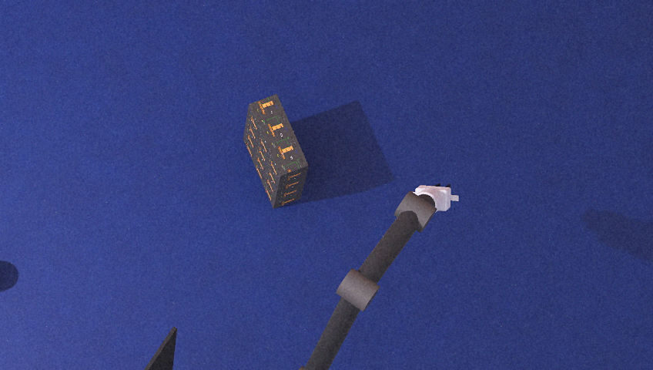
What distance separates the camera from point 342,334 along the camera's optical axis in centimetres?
431.0

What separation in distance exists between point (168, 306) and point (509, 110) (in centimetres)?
84.6

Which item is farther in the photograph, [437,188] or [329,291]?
[329,291]

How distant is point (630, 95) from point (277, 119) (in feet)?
2.67

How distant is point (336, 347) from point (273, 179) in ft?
1.62

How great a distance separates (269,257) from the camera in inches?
188.25

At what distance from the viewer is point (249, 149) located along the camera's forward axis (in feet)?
15.85

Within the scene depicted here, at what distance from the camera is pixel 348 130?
4.89 meters

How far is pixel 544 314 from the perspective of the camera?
188.78 inches

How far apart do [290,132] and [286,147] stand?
3.4 centimetres

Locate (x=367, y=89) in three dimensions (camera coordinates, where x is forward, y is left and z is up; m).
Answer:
(4.927, -0.087, 0.203)

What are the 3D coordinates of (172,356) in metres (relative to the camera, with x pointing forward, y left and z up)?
(4.417, 0.294, -0.326)

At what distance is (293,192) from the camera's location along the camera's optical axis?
4767mm

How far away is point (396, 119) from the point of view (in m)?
4.91

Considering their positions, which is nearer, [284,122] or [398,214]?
[398,214]

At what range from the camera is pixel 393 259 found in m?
4.26
